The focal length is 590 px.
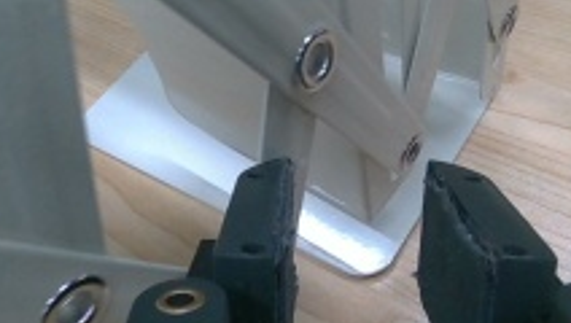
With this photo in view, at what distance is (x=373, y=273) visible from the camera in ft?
0.56

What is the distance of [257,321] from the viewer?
7.5 centimetres

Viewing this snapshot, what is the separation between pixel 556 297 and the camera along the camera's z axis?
7.0 cm

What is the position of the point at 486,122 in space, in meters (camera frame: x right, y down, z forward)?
(0.067, -0.013, 0.194)

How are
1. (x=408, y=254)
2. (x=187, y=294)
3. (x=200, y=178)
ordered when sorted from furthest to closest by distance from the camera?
(x=200, y=178)
(x=408, y=254)
(x=187, y=294)

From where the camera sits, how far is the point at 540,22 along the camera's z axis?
0.22 metres

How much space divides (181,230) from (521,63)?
0.13m

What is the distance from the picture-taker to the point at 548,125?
189 mm

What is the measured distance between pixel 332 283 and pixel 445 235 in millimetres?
85

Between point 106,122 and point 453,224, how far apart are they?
0.17m

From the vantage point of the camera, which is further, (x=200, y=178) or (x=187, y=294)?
(x=200, y=178)

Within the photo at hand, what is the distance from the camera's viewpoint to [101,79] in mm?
246

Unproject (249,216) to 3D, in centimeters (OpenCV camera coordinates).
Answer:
(-0.5, 0.8, 8.5)

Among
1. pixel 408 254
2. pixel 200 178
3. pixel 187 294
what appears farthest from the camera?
pixel 200 178

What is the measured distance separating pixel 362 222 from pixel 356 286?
0.069 ft

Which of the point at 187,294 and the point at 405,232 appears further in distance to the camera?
the point at 405,232

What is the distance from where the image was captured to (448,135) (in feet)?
0.63

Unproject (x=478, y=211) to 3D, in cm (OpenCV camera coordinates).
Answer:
(2.9, 0.7, 8.5)

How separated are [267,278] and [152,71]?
0.602 feet

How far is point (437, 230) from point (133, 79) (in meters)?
0.18

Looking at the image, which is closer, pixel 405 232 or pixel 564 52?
pixel 405 232

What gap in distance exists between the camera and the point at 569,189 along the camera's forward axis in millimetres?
173

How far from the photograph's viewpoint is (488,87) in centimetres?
19.5
